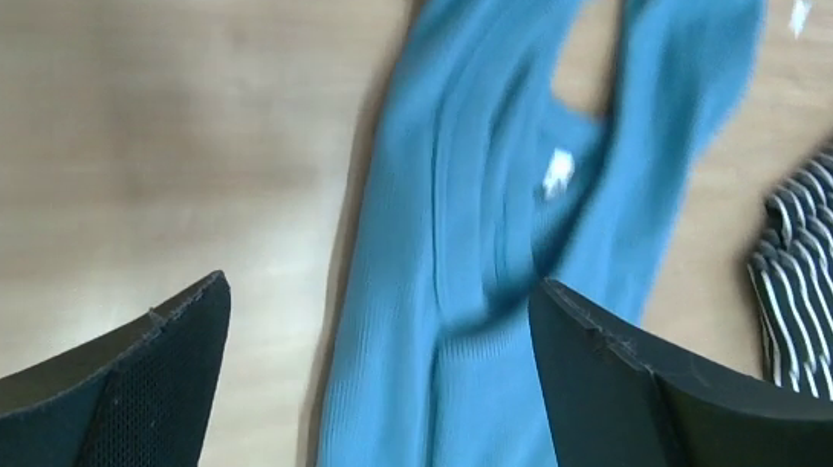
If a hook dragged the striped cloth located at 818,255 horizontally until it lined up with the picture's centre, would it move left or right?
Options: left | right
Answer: left
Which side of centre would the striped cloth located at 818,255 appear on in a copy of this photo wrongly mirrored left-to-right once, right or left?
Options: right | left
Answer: left
